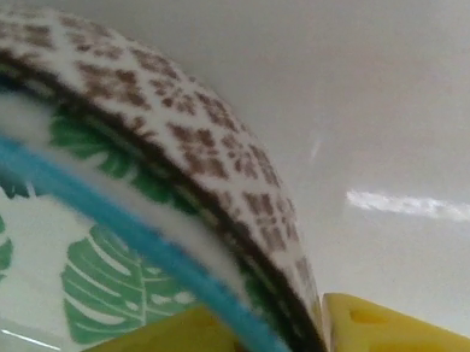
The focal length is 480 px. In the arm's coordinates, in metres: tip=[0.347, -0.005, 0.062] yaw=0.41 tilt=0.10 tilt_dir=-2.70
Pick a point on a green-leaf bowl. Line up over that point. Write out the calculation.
Green-leaf bowl: at (25, 216)
Where the gripper would land: (300, 196)
Offset right in the picture: about -0.066 m
Offset up in the picture: about 0.007 m (measured parallel to the ground, though from here the point appears below the landing spot)
Picture right, in the arm's axes = (cos(yaw), sin(yaw)) = (cos(0.41), sin(0.41)) = (0.917, 0.399)
Picture up, in the arm's axes = (-sin(yaw), cos(yaw)) = (-0.399, 0.917)
Move = offset right * picture right + offset up * picture up = -0.066 * (0.917, 0.399) + 0.007 * (-0.399, 0.917) = (-0.063, -0.020) m
New position = tip + move = (0.347, -0.005) + (-0.063, -0.020) = (0.284, -0.025) m
Distance to move = sqrt((-0.063)^2 + (-0.020)^2) = 0.066 m
Lined up to begin with (within 0.02 m)? 0.066 >= 0.02, so no
